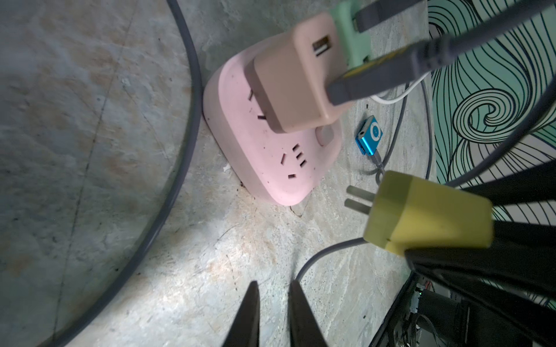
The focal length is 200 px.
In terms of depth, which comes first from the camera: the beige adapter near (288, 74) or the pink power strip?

beige adapter

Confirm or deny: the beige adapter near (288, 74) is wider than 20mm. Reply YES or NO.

YES

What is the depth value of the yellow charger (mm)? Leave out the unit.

87

